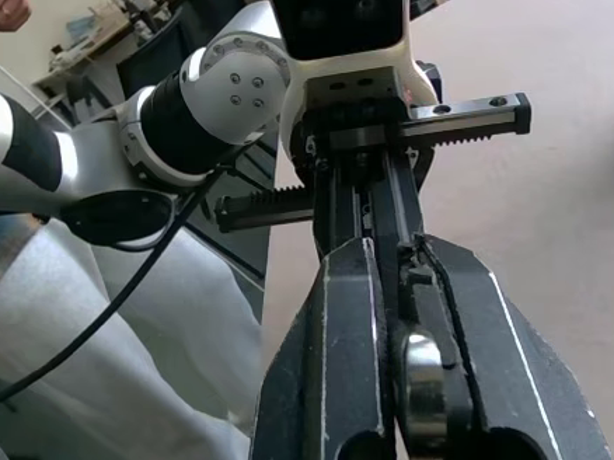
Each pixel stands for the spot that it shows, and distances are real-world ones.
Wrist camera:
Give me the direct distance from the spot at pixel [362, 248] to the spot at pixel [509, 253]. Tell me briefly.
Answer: Straight line: 230mm.
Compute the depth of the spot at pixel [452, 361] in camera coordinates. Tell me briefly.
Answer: Close to 66mm.
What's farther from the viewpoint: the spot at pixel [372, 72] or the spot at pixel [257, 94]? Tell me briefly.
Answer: The spot at pixel [257, 94] lies farther out.
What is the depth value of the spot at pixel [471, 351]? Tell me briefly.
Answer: The spot at pixel [471, 351] sits about 66mm away.
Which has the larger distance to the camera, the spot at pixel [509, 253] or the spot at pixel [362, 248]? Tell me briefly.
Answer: The spot at pixel [509, 253], by depth.
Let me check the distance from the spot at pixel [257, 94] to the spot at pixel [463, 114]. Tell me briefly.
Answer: About 127mm.
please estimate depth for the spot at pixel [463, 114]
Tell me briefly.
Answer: Its depth is about 181mm.
